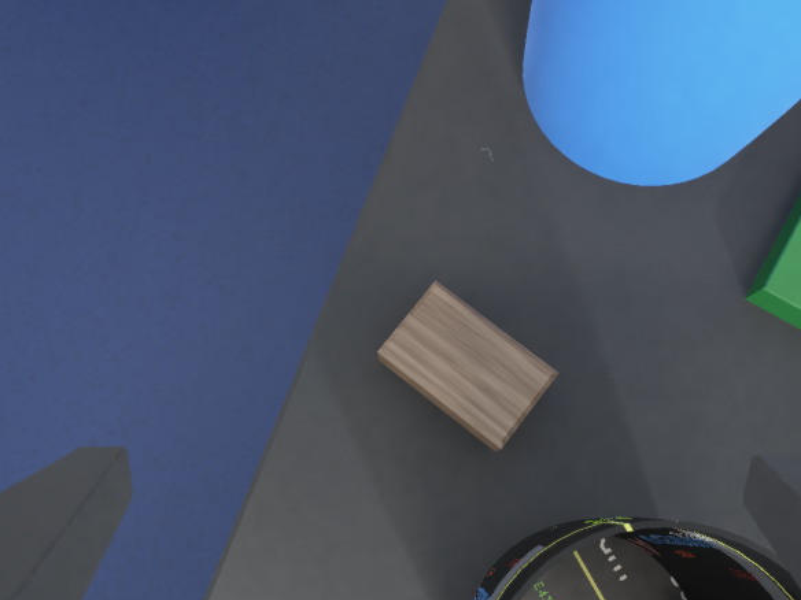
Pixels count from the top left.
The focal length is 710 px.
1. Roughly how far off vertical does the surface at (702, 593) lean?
7 deg
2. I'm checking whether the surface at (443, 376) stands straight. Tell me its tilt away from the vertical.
90 deg
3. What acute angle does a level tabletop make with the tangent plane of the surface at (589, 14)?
89 deg
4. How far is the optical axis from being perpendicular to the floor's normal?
75 deg
